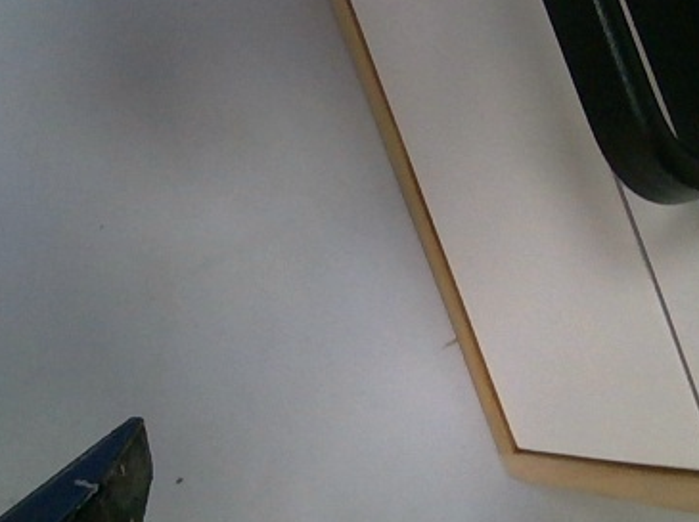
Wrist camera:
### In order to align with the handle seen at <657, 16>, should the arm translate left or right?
right

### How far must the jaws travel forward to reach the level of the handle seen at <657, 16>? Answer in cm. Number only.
7.9

